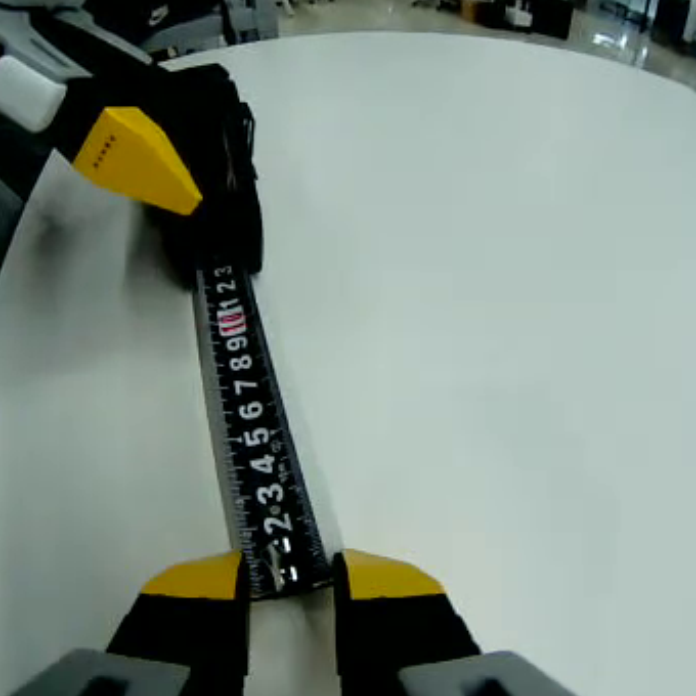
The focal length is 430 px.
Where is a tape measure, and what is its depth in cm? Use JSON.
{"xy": [269, 508], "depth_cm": 12.3}
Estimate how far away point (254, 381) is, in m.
0.15
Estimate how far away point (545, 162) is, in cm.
25.2
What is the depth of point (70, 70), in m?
0.13
